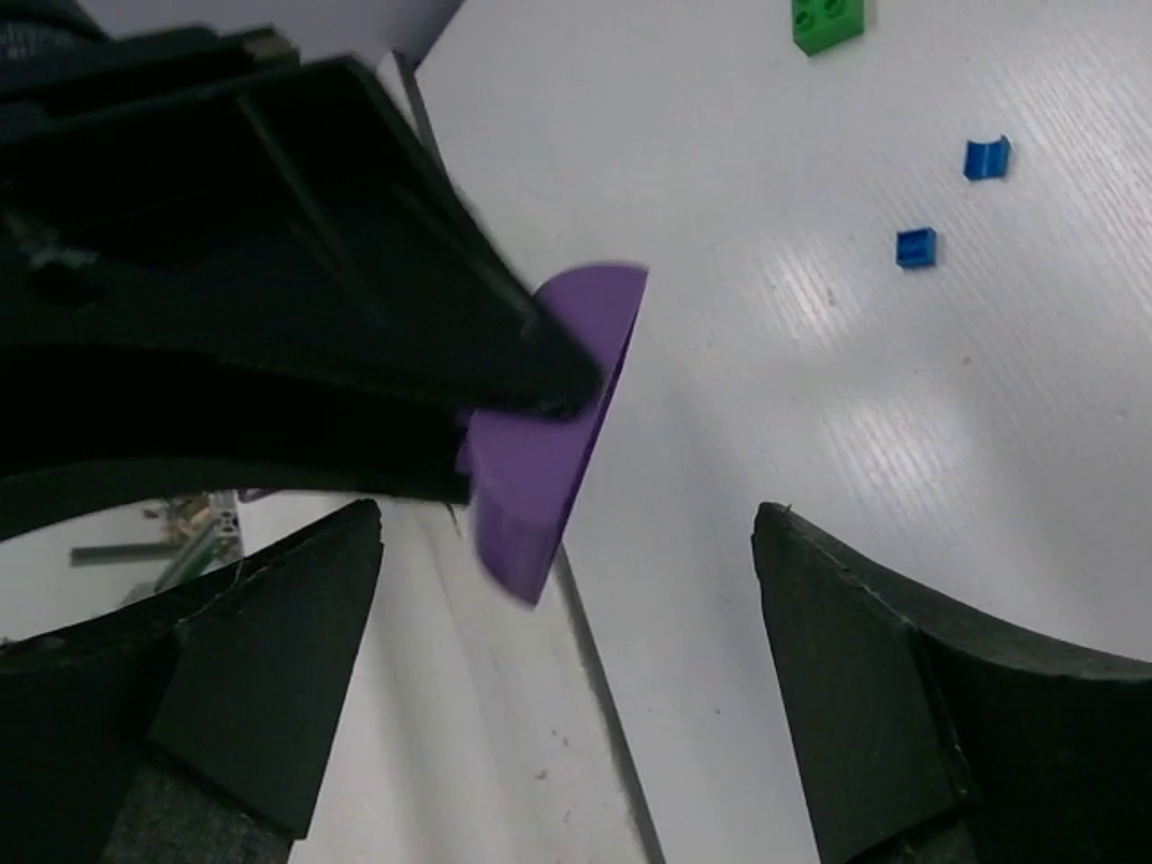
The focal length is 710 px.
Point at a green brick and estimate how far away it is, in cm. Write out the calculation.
Pixel: (821, 26)
Endpoints: (792, 27), (863, 27)
Apparent size = 863 - 792 = 71 px
Real size ≈ 3.6 cm
Depth = focal length · real size / apparent size = 710 · 3.6 / 71 = 36.0 cm
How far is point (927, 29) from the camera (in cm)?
34.5
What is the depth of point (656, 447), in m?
0.447
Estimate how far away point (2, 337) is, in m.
0.102
